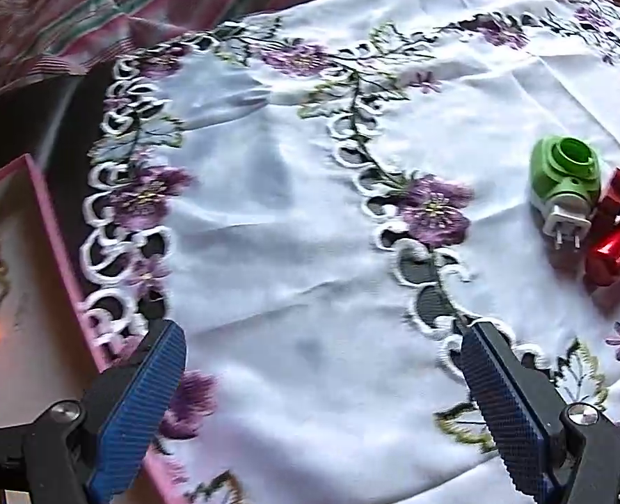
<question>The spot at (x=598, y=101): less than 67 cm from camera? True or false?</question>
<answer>true</answer>
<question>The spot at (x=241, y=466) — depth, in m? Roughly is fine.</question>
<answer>The spot at (x=241, y=466) sits about 0.17 m away.</answer>
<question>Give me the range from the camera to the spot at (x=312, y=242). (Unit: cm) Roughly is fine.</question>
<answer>Somewhere near 25 cm.</answer>
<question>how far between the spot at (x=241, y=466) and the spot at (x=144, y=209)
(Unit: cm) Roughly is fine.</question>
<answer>Somewhere around 17 cm.</answer>
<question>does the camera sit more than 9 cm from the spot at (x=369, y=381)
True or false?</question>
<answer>true</answer>
